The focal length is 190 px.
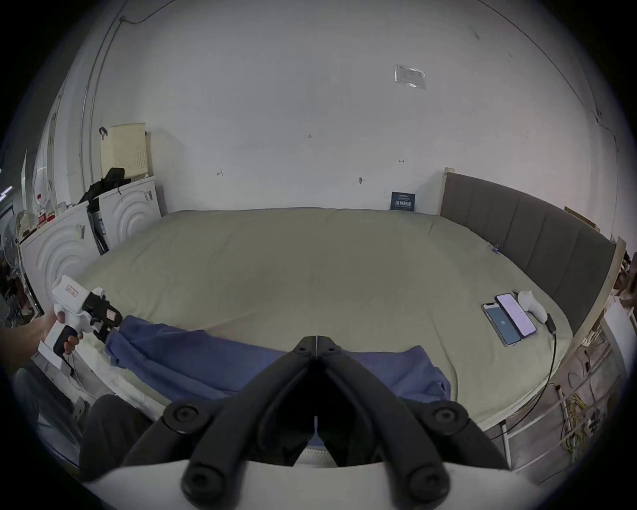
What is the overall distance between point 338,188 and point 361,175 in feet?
0.55

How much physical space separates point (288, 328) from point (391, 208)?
44.24 inches

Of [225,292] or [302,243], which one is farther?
[302,243]

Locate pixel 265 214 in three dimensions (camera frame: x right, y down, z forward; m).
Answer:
(-0.298, -0.230, 1.013)

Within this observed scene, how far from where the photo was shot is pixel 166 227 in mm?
845

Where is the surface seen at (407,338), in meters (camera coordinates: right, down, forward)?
(0.170, 0.160, 0.315)

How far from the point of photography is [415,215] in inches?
40.52

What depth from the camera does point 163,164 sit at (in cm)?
107.5

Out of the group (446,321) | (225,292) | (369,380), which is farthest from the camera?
(225,292)

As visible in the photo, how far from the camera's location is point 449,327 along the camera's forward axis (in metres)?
0.32

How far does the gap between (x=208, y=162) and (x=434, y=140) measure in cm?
157.1

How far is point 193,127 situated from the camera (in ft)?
3.14

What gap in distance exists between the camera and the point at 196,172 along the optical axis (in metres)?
1.12

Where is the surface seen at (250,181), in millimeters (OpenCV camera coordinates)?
(-460, -499, 1158)

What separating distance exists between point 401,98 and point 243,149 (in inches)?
42.67

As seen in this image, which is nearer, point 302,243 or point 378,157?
point 302,243

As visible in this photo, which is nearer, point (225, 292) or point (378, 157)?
point (225, 292)

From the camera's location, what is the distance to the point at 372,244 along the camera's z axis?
2.180 ft

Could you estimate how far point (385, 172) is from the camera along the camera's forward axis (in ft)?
3.60

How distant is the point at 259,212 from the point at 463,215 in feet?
3.80

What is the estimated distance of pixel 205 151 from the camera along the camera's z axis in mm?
1051

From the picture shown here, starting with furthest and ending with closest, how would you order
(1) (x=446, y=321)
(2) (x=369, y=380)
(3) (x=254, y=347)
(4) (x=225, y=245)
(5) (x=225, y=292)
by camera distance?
(4) (x=225, y=245), (5) (x=225, y=292), (1) (x=446, y=321), (3) (x=254, y=347), (2) (x=369, y=380)

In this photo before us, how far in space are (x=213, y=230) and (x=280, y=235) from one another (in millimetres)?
346
